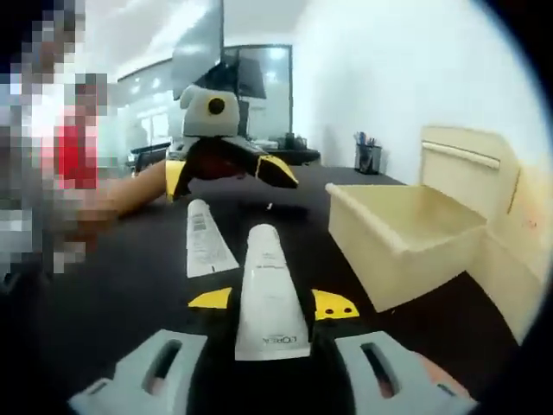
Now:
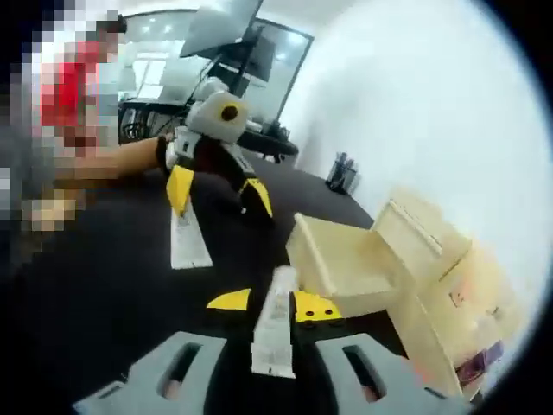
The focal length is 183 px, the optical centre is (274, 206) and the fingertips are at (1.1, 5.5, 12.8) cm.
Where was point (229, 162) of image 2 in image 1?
[235, 151]
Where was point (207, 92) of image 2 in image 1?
[189, 96]
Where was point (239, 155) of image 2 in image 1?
[245, 142]
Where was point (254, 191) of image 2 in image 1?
[270, 164]
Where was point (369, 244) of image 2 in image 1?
[421, 196]
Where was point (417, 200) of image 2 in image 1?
[447, 126]
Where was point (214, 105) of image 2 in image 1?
[199, 105]
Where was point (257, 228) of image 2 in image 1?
[290, 221]
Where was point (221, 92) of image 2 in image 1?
[203, 89]
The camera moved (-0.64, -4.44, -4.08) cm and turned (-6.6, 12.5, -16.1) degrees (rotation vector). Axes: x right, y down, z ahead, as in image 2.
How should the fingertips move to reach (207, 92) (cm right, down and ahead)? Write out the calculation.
Match in image 1: (189, 96)
Lens distortion: too large to triangulate
Depth: about 20.3 cm
Right of the camera: about -9.1 cm
Down from the camera: about -15.7 cm
From the fingertips = (right, down, depth) - fingertips = (-9.1, -15.7, 20.3) - (1.1, 5.5, 12.8) = (-10.2, -21.2, 7.5) cm
Between the fingers? no
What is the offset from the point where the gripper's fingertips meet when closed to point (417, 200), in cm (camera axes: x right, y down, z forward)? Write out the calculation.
Match in image 1: (447, 126)
Lens distortion: too large to triangulate
Depth: about 20.1 cm
Right of the camera: about 20.3 cm
Down from the camera: about -1.0 cm
From the fingertips = (right, down, depth) - fingertips = (20.3, -1.0, 20.1) - (1.1, 5.5, 12.8) = (19.2, -6.5, 7.3) cm
Between the fingers? no
